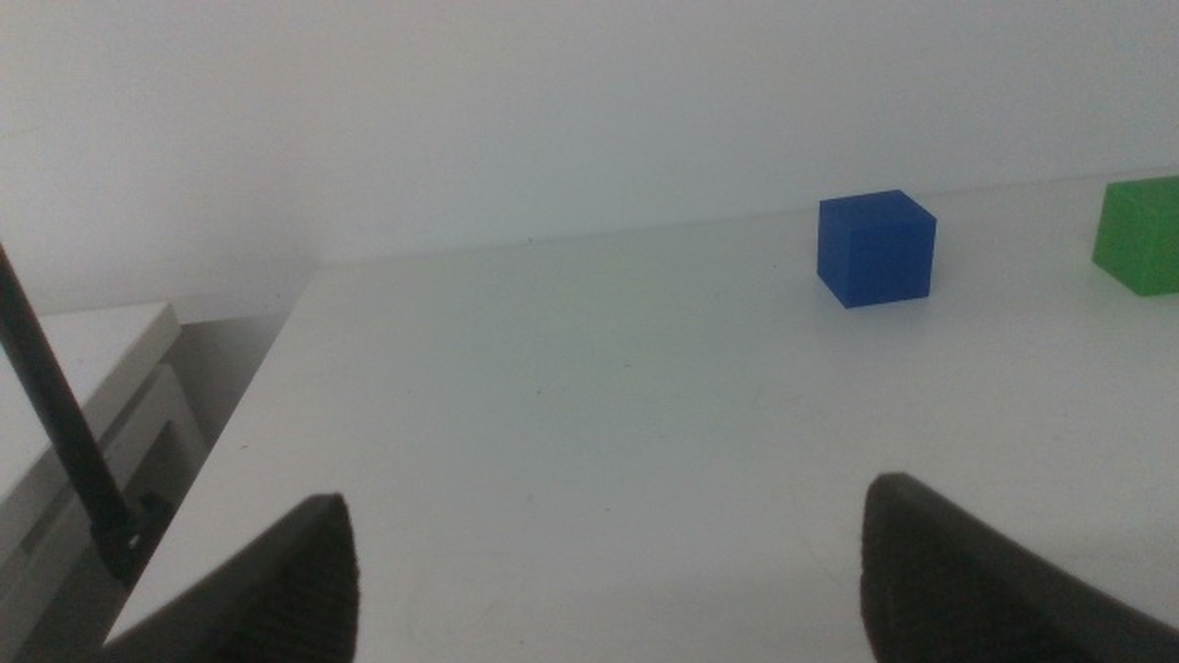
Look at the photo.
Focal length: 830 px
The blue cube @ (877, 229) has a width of 6.8 centimeters.
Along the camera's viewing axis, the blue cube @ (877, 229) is 48.1 centimeters out.
